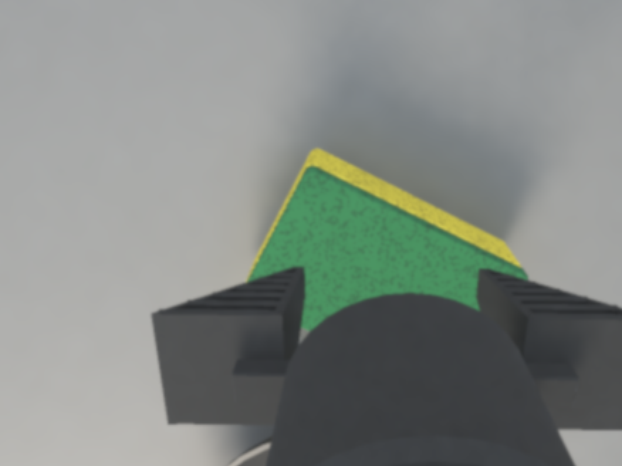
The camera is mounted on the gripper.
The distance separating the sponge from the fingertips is 2.5 centimetres.
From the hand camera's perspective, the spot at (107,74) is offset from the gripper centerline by 7.0 centimetres up.
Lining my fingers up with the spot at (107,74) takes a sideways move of 12.2 centimetres left.
